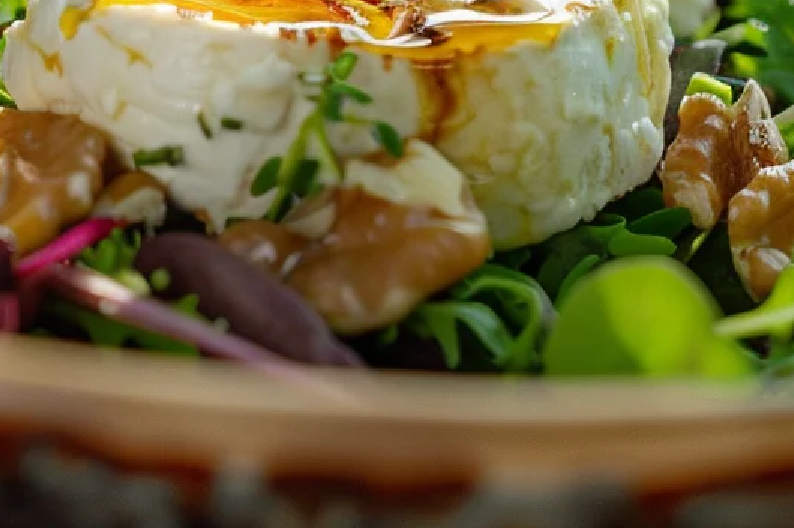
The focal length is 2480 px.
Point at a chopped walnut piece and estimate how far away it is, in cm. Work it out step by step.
Position in the image: (372, 239)
Opposite edges: (237, 254), (481, 212)
Span in pixels = √((481 - 237)² + (254 - 212)²) = 248 px
True span ≈ 2.4 cm
Distance = focal length · true span / span in pixels = 2480 · 2.4 / 248 = 24.0 cm
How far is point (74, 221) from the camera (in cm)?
25.2
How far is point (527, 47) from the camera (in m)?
0.260
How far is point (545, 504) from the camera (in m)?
0.192
